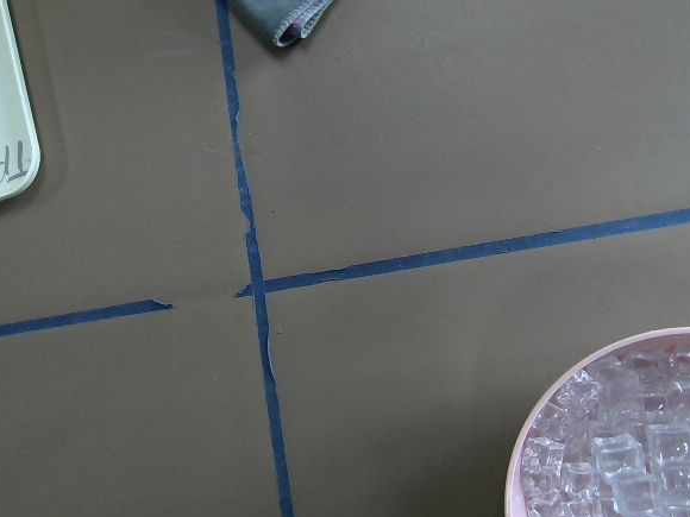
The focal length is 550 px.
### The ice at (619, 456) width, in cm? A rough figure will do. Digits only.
3

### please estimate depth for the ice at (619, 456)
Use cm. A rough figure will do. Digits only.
34

